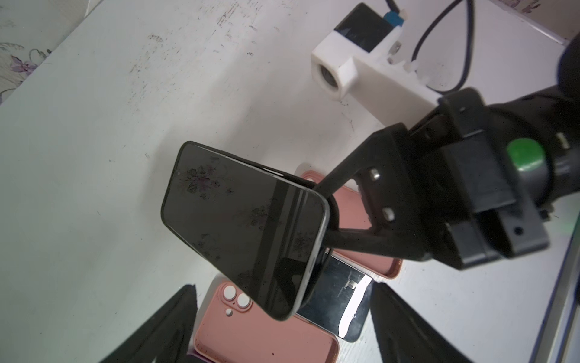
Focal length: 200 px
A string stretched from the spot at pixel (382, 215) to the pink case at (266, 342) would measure 20.2 centimeters.
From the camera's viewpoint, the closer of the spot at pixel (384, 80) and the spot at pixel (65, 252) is the spot at pixel (384, 80).
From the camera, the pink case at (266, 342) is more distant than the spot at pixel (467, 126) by 13.8 centimeters.
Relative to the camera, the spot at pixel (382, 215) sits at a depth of 11.7 centimeters.
